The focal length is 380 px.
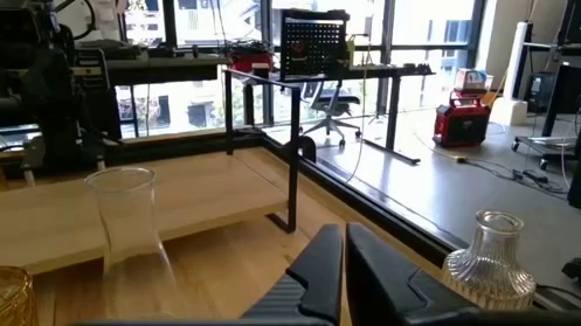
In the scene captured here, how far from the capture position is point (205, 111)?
2862 mm

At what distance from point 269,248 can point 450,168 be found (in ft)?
10.24

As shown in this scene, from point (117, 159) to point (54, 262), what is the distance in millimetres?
395

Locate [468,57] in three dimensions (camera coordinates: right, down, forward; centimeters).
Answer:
(226.2, -133.7, 478.7)

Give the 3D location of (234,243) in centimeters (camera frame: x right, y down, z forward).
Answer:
(-6.6, 9.5, 45.0)

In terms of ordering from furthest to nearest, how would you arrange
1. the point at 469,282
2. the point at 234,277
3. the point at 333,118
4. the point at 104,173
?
the point at 333,118 > the point at 234,277 > the point at 104,173 > the point at 469,282

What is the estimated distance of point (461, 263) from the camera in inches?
9.89

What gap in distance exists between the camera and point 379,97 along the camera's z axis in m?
4.06

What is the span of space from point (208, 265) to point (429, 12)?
4.67 metres

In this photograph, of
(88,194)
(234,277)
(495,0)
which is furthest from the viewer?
(495,0)

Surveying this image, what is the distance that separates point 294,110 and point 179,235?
18.3 cm

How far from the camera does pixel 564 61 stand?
3157 mm

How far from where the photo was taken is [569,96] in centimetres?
364.9

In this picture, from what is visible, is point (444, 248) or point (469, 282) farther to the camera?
point (444, 248)

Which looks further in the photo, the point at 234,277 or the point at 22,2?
the point at 22,2

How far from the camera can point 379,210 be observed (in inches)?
19.87

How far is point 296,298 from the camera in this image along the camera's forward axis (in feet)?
0.21

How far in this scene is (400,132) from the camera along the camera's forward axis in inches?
166.18

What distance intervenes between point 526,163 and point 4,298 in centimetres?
388.5

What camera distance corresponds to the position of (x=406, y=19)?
426.0cm

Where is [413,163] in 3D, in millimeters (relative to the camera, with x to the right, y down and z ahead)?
(1096, 2, 3362)

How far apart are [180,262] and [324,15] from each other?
2.08 meters

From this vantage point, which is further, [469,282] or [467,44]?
[467,44]
